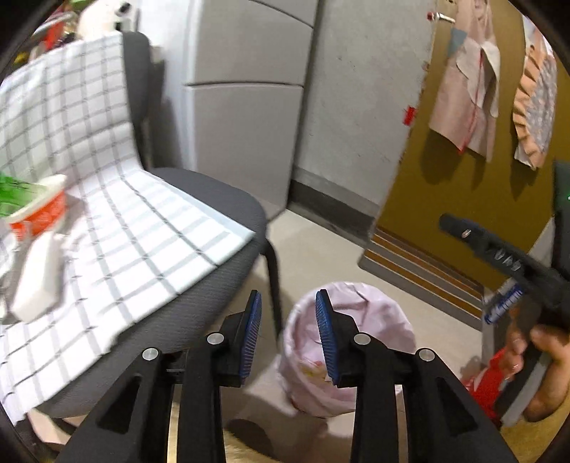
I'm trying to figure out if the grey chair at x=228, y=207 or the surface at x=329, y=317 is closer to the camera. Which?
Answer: The surface at x=329, y=317 is closest.
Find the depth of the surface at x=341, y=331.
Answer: Around 8.2 centimetres.
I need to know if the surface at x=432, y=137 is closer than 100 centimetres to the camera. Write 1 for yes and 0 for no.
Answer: 1
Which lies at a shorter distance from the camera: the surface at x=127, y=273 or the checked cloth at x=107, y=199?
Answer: That's the surface at x=127, y=273.
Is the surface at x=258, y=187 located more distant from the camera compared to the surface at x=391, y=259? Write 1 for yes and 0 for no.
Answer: 0
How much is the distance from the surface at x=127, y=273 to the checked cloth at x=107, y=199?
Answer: The distance is about 21.2 centimetres.
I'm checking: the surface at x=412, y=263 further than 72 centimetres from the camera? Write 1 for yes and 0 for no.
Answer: 1
